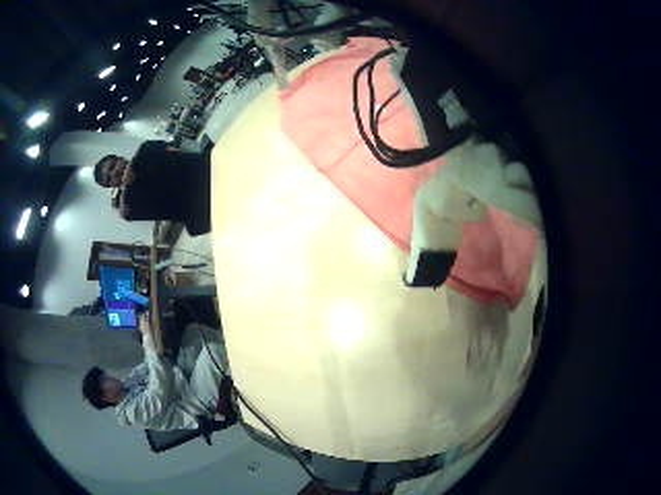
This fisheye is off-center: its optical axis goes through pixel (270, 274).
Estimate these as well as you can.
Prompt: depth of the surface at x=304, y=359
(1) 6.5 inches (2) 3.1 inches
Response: 1

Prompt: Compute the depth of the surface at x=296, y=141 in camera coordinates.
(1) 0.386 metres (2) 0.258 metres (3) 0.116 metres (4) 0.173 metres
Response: 4

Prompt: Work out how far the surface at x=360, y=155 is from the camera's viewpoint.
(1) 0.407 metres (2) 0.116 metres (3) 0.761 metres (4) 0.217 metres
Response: 2

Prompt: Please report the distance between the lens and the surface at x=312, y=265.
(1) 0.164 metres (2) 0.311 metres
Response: 1

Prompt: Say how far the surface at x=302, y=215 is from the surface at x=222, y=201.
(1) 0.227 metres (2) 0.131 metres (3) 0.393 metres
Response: 1

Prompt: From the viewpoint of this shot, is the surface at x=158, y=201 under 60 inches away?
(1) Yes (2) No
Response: 1

